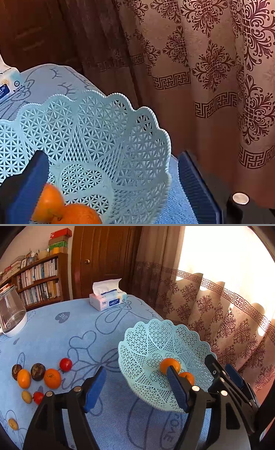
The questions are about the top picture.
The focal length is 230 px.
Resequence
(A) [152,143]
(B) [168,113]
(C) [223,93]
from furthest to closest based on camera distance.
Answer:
1. (B) [168,113]
2. (C) [223,93]
3. (A) [152,143]

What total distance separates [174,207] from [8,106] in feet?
1.140

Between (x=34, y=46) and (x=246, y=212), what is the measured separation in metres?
1.426

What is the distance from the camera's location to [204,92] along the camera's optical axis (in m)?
0.600

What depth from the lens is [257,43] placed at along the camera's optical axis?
0.308 metres

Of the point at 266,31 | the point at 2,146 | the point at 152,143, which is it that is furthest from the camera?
the point at 266,31

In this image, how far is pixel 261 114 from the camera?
1.219 feet

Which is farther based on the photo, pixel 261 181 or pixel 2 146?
pixel 261 181

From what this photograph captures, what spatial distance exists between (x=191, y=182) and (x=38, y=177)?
71mm

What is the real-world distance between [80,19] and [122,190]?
37.47 inches

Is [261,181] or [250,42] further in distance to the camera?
[261,181]

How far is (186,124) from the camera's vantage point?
878mm

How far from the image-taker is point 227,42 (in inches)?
21.43

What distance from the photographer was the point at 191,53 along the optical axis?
551 millimetres

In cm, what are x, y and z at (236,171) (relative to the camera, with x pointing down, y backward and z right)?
(14.7, -50.7, 24.3)

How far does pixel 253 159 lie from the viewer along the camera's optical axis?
436 mm

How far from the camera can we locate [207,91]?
1.969 feet

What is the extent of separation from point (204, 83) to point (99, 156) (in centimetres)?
43.0

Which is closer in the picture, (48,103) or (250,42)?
(48,103)

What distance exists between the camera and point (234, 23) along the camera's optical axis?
1.409ft

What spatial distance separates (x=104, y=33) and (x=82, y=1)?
0.589 feet

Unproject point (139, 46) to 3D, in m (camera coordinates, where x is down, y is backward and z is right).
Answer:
(-0.305, -1.025, 0.015)

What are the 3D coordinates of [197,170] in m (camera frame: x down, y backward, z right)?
(0.026, -0.097, 0.027)
